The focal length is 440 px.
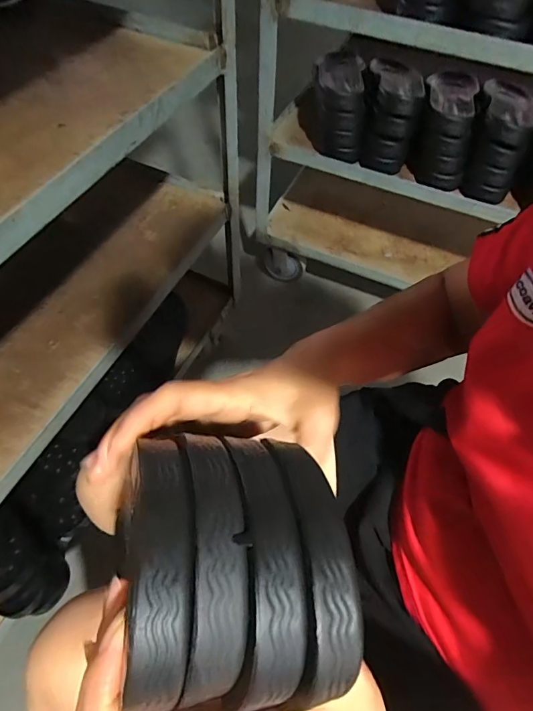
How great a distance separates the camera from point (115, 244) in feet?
2.265

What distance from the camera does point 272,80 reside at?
75.3 cm

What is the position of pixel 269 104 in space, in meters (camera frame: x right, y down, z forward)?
(0.005, -0.457, 0.794)

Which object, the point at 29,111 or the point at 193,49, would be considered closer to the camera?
the point at 29,111

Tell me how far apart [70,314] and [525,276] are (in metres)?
0.544

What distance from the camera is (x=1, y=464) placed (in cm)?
49.3

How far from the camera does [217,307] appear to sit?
894mm

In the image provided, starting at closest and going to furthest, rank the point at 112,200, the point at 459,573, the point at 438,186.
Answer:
the point at 459,573
the point at 112,200
the point at 438,186

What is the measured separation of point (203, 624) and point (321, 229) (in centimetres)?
98.5

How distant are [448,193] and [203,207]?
44.3cm

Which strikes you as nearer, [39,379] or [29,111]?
[29,111]

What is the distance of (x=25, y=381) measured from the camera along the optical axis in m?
0.552

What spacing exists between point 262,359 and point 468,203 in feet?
1.725

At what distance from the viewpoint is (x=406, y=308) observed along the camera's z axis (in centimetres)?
38.3

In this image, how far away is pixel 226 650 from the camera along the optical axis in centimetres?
13.1

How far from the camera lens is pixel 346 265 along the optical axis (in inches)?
38.72

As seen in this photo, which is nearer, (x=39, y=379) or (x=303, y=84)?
(x=39, y=379)

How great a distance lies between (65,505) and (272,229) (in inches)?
27.89

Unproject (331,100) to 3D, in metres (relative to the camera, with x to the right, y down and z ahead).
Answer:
(0.112, -0.438, 0.747)

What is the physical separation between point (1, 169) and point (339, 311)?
2.614ft

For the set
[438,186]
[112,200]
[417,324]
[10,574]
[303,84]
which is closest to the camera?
[417,324]

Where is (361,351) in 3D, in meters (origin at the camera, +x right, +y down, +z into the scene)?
(0.075, -0.003, 0.342)

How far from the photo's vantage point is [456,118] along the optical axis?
71.9 centimetres
